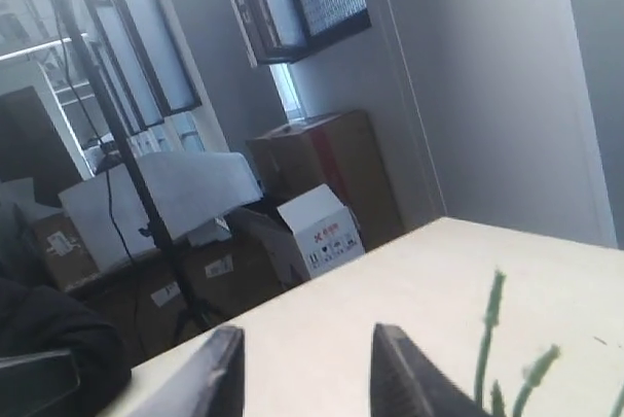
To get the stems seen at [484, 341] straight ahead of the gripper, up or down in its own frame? Down.
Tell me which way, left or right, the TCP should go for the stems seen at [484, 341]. right
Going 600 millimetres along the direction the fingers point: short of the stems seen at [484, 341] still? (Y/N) N.
